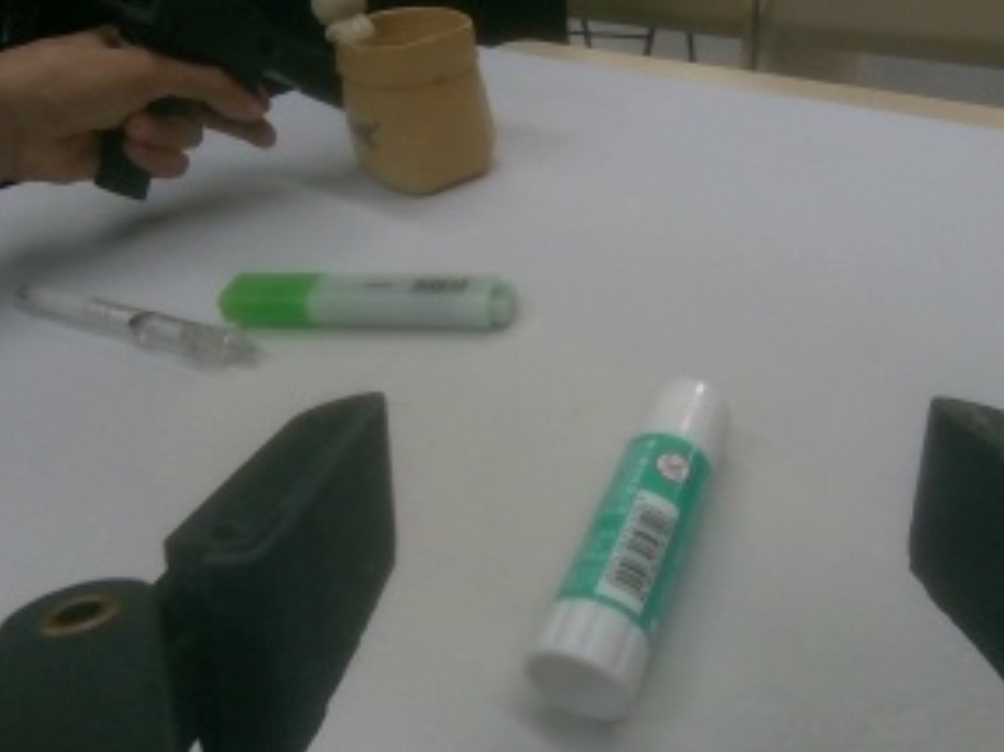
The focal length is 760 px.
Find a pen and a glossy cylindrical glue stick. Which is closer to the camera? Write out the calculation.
Pen: at (211, 344), depth ≈ 30.1 cm
Glossy cylindrical glue stick: at (592, 652), depth ≈ 16.0 cm
Comparison: 16.0 < 30.1
Closer: glossy cylindrical glue stick
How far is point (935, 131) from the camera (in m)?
0.425
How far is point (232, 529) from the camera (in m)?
0.066
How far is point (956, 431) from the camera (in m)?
0.092
